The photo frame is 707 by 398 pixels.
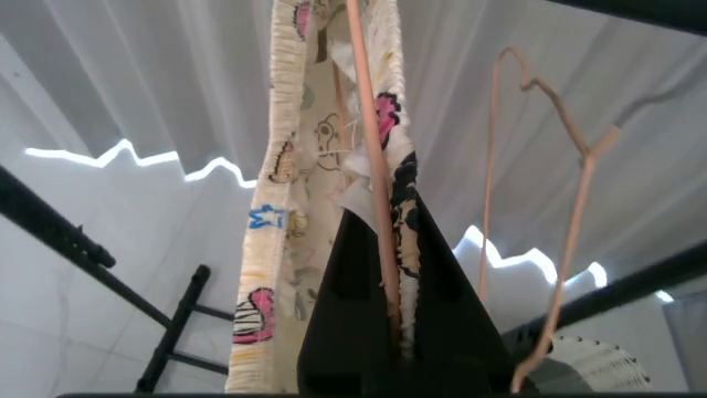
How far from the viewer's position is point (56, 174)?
1243mm

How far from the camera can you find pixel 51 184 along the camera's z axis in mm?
1221

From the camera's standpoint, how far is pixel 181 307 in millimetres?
1062

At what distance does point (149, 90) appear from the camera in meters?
0.983

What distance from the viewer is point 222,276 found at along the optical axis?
1.150 meters

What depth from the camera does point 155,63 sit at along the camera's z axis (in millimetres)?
906

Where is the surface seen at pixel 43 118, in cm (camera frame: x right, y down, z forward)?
(-102.1, -27.5, 117.4)

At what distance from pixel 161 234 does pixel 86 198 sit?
0.999 ft

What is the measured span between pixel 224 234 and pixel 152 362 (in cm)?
42.4

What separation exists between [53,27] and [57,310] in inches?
30.60

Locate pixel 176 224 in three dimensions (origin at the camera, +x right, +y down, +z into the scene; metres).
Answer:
(-0.590, 0.081, 1.211)

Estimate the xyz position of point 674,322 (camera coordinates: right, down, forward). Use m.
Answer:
(1.110, 0.413, 1.198)

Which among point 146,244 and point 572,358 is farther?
point 146,244

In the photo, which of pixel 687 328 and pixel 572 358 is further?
pixel 687 328

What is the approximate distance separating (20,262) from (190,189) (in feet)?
1.754

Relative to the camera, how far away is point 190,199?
1.263 m

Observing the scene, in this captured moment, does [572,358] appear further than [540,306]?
No

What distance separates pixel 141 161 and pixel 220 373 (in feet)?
2.598

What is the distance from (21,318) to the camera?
101.3cm

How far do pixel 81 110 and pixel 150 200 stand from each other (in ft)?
1.155

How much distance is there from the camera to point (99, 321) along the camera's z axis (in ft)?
3.398
